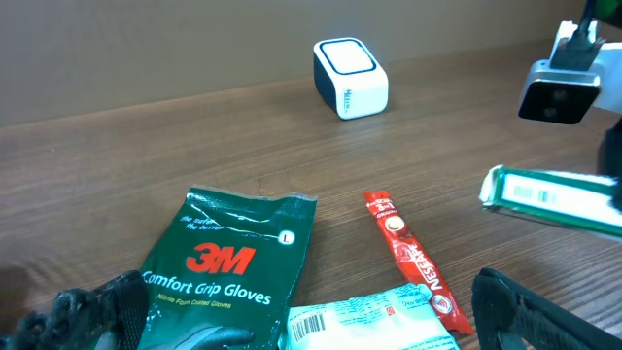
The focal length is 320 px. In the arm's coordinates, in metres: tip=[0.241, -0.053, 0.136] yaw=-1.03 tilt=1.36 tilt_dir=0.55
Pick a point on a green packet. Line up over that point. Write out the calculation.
Green packet: at (562, 198)
Going straight down, the gripper lands: below the image
Error right in the image ≈ 0.137 m
Error up in the image ≈ 0.073 m
Image right, in the arm's axes = (cos(yaw), sin(yaw)) = (cos(-1.03), sin(-1.03)) = (0.515, -0.857)
Image up, in the arm's axes = (-sin(yaw), cos(yaw)) = (0.857, 0.515)
Move = error right * image right + error up * image up = 0.137 * (0.515, -0.857) + 0.073 * (0.857, 0.515) = (0.133, -0.080) m
Target = tip + move = (0.241, -0.053) + (0.133, -0.080) = (0.374, -0.133) m
Distance to move = sqrt(0.133^2 + (-0.080)^2) = 0.155 m
Lined up before the move (within 0.02 m)? 0.155 >= 0.02, so no
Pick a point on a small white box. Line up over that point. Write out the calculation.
Small white box: at (348, 72)
Going straight down, the gripper lands: below the image
Error right in the image ≈ 0.050 m
Error up in the image ≈ 0.407 m
Image right, in the arm's axes = (cos(yaw), sin(yaw)) = (cos(-1.03), sin(-1.03)) = (0.515, -0.857)
Image up, in the arm's axes = (-sin(yaw), cos(yaw)) = (0.857, 0.515)
Move = error right * image right + error up * image up = 0.050 * (0.515, -0.857) + 0.407 * (0.857, 0.515) = (0.375, 0.167) m
Target = tip + move = (0.241, -0.053) + (0.375, 0.167) = (0.616, 0.114) m
Distance to move = sqrt(0.375^2 + 0.167^2) = 0.411 m
Lined up before the move (within 0.02 m)? 0.411 >= 0.02, so no
